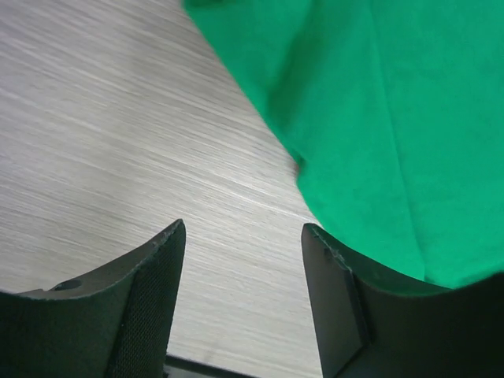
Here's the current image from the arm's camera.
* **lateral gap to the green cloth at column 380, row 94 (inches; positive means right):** 3.6
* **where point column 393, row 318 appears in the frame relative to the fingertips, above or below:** below
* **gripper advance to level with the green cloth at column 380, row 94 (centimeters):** 10.4
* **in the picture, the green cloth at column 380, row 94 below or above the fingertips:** above
